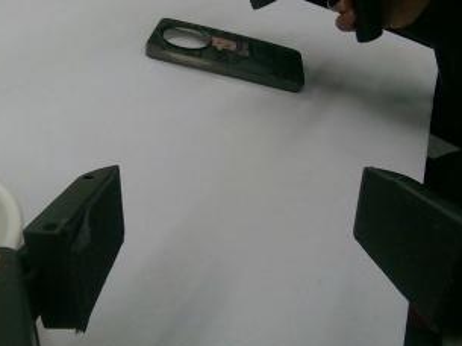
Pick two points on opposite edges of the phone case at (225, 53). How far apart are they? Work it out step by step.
Physical size ≈ 16.0 cm
Edges: (152, 35), (302, 72)
Size in the image = √((302 - 152)² + (72 - 35)²) = 154 px
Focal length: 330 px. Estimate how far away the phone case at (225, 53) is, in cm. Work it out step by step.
Distance = focal length · physical size / size in the image = 330 · 16.0 / 154 = 34.3 cm
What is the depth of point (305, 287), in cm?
18.9
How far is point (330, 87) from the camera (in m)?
0.352
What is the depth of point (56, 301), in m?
0.069
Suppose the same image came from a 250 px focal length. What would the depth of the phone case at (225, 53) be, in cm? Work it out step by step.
Distance = focal length · physical size / size in the image = 250 · 16.0 / 154 = 26.0 cm
